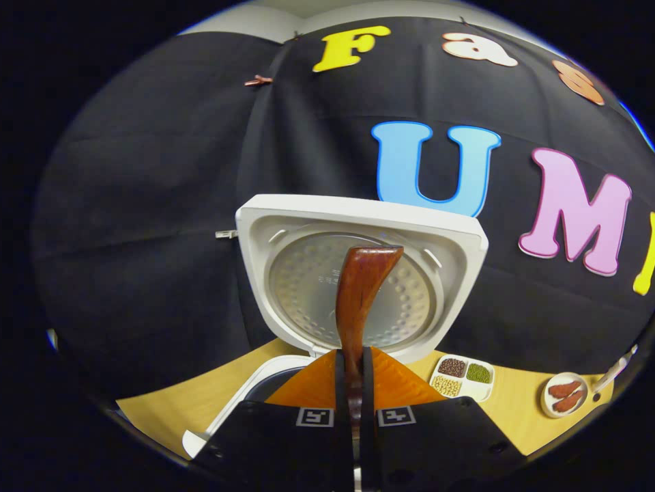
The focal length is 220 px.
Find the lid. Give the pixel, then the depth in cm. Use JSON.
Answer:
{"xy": [301, 283], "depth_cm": 24.3}

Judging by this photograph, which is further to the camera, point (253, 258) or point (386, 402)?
point (253, 258)

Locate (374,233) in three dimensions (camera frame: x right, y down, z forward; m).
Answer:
(0.040, -0.012, 0.185)

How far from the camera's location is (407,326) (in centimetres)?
22.1

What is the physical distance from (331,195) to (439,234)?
1.435ft

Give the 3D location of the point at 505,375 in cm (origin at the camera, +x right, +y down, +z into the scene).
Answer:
(43.6, 37.3, 31.1)

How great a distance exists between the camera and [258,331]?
77.4 centimetres

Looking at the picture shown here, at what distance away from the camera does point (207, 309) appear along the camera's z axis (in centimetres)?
83.6

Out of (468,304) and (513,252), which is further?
(468,304)

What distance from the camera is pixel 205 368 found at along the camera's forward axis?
83.0 cm

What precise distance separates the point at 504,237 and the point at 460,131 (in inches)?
12.82

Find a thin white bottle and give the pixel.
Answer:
[617,365]

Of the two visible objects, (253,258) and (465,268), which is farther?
(253,258)

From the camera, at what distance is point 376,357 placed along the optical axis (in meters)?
0.115

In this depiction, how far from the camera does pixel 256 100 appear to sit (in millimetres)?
559

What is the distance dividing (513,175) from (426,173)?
0.781 ft

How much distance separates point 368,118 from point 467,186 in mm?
323

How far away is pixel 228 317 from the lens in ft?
2.651

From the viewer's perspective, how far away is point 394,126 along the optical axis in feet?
1.510
